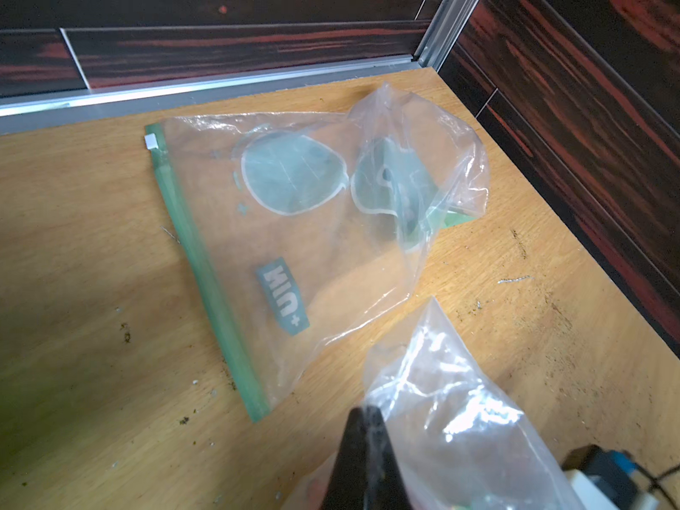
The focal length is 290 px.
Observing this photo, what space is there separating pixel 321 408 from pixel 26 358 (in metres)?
0.186

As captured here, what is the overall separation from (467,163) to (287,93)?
0.229m

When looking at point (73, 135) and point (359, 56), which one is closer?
point (73, 135)

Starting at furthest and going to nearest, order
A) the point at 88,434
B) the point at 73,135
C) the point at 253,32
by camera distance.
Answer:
the point at 253,32, the point at 73,135, the point at 88,434

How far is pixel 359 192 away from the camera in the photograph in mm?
299

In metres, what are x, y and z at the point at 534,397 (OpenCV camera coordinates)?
(0.200, 0.136, 0.279)

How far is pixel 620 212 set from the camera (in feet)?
1.312

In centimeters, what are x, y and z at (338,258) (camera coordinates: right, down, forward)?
(0.0, 0.3, 27.6)

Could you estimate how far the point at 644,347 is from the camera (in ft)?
1.192

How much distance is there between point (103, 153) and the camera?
0.840ft

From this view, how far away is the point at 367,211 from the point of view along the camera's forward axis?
29.4cm

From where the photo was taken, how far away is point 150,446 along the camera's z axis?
0.184 m

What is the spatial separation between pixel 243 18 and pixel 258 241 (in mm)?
228

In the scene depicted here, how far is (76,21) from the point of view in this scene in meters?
0.242

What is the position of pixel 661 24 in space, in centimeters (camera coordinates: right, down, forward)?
(37.6, -25.3, 31.0)

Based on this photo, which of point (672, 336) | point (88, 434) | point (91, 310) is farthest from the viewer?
point (672, 336)

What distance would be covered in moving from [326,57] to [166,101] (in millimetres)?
228

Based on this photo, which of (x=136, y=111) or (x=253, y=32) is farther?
(x=253, y=32)

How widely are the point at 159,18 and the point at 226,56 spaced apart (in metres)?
0.073

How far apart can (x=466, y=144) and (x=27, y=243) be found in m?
0.350

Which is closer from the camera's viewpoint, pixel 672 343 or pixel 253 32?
pixel 253 32

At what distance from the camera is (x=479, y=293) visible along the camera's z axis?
1.032 feet

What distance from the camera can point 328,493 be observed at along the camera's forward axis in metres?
0.061
